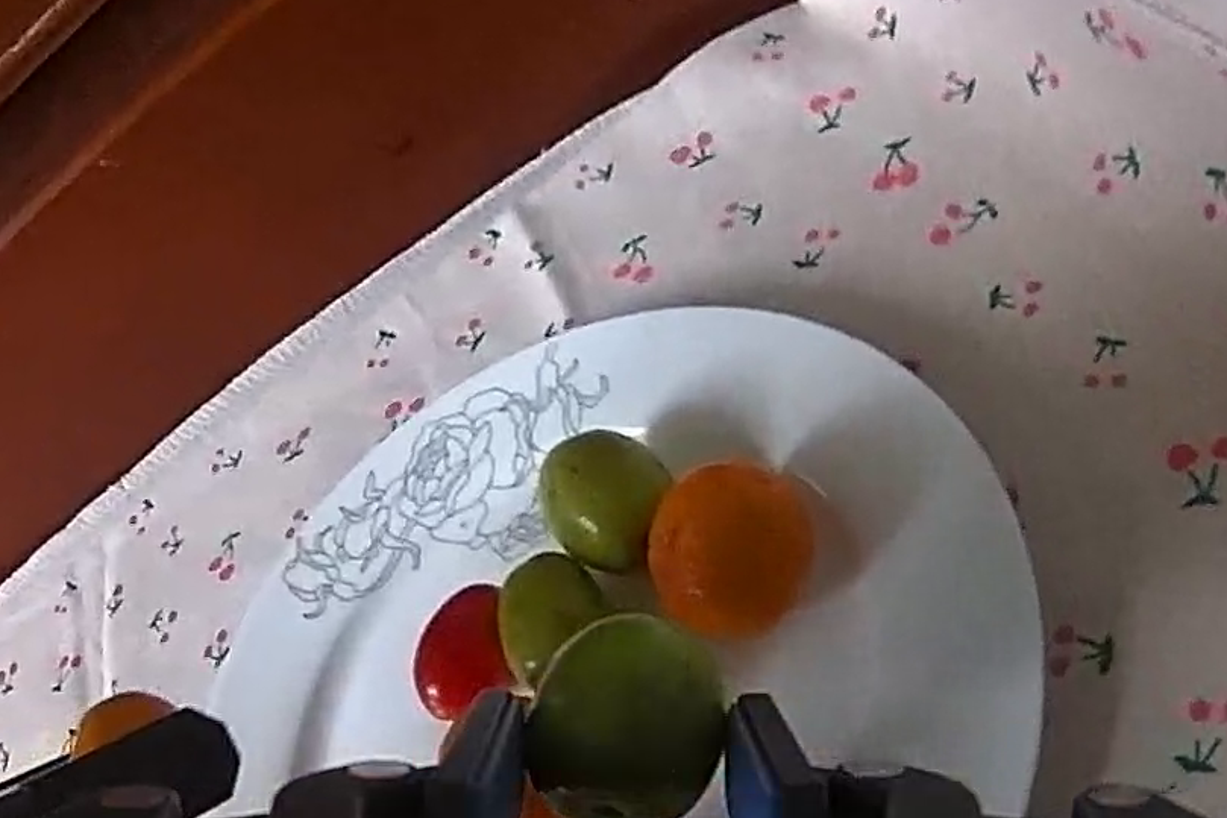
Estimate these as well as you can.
### Tell which is farther away: the white plate or the red fruit at pixel (461, 656).
The red fruit

### What gripper opening do I need for the orange at pixel (730, 533)?
3.1 cm

### What's the camera depth reading for the orange at pixel (730, 533)?
20.6 cm

